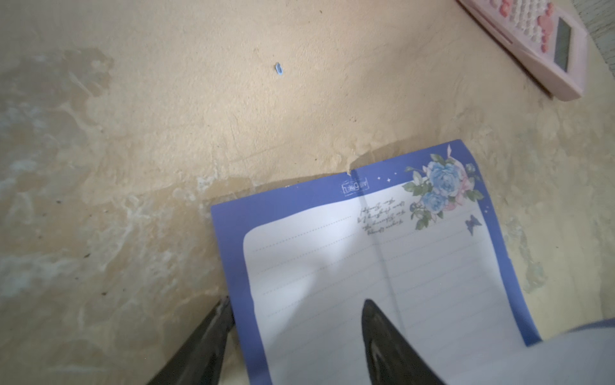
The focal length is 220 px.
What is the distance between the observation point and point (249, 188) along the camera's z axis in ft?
0.327

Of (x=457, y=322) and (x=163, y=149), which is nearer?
(x=163, y=149)

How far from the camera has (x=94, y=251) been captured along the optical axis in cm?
7.9

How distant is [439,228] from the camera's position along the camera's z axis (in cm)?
13.4

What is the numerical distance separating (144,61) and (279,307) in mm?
116

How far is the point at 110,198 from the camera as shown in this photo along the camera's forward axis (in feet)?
0.273

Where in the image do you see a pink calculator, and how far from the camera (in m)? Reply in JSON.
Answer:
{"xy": [532, 40], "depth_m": 0.190}

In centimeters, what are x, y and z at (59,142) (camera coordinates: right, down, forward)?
(-8.9, -1.6, 8.0)

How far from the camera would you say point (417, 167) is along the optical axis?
0.134m

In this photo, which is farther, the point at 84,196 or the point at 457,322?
the point at 457,322

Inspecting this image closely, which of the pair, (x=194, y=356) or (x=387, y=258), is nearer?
(x=194, y=356)

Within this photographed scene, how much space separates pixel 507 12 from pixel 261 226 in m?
0.268

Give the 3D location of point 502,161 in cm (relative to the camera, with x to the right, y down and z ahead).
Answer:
(15.9, -1.8, 16.6)

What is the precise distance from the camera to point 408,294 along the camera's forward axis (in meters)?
0.119

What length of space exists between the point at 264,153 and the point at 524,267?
20.3 cm

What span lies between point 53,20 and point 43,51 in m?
0.013

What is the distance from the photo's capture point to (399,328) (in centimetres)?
11.1

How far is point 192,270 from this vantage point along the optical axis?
0.088 m
